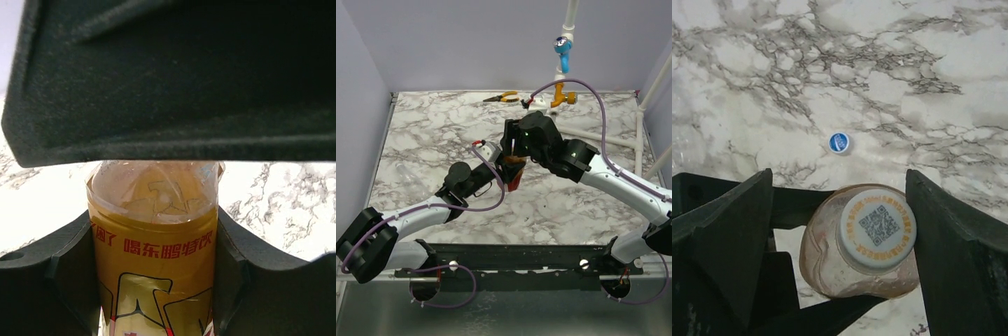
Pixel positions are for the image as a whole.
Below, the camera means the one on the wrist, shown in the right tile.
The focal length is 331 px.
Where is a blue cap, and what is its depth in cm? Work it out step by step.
Pixel: (840, 142)
Edge pixels: (828, 143), (849, 143)
Apparent size = 849 − 828 = 21 px
Real size ≈ 2.8 cm
Depth = focal length × real size ÷ apparent size = 331 × 2.8 ÷ 21 = 44.1 cm
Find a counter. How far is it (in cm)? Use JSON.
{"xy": [998, 34], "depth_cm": 42.1}
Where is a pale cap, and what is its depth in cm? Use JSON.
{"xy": [878, 228], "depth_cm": 12.2}
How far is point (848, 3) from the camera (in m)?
0.491
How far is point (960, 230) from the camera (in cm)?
8.0
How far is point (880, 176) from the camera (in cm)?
42.6
